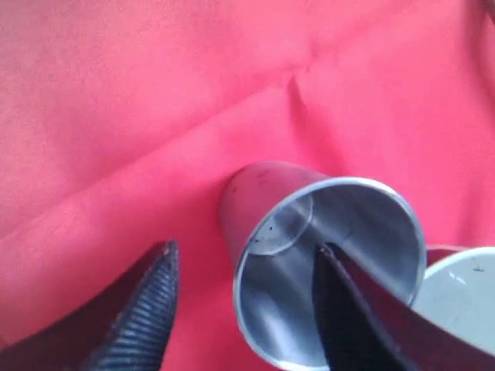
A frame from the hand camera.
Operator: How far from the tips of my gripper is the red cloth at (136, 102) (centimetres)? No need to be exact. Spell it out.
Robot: Ten centimetres.
